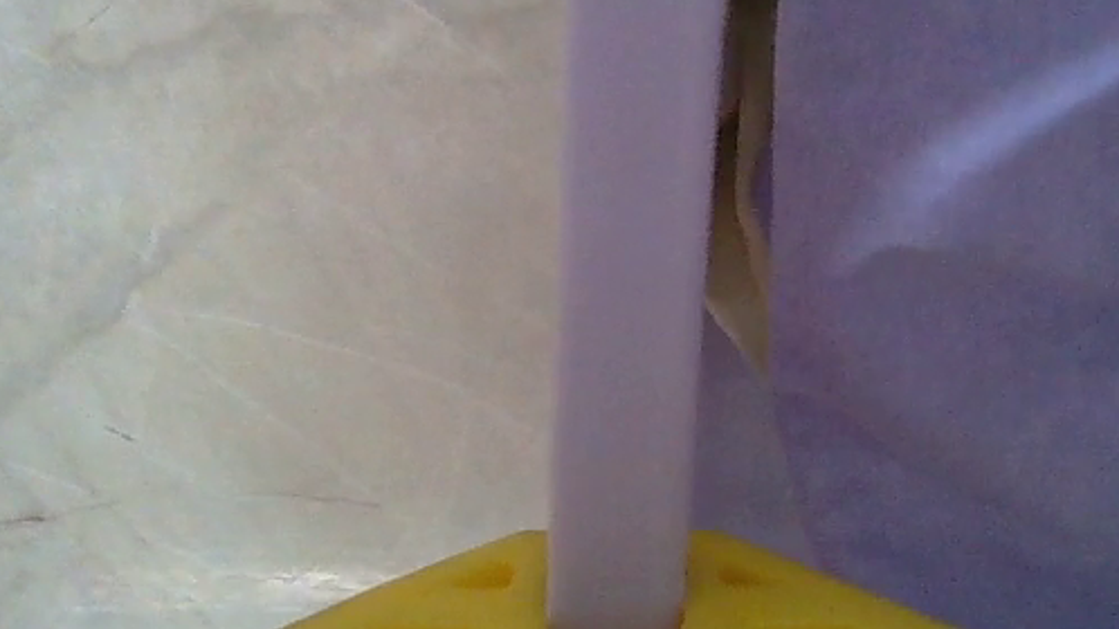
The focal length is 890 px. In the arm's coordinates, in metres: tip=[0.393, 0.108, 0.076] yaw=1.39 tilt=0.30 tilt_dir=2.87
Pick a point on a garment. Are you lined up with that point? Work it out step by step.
Garment: at (1048, 140)
Going straight down, the gripper lands at: (610, 578)
Gap right in the image ≈ 0.070 m
Gap up in the image ≈ 0.043 m
Image right, in the arm's axes = (cos(yaw), sin(yaw)) = (cos(1.39), sin(1.39)) = (0.180, 0.984)
Image up, in the arm's axes = (-sin(yaw), cos(yaw)) = (-0.984, 0.180)
Move = gap right * image right + gap up * image up = 0.070 * (0.180, 0.984) + 0.043 * (-0.984, 0.180) = (-0.030, 0.077) m
Target = tip + move = (0.393, 0.108) + (-0.030, 0.077) = (0.363, 0.185) m
Distance to move = sqrt((-0.030)^2 + 0.077^2) = 0.083 m
Lined up (within 0.02 m)? 0.083 >= 0.02, so no
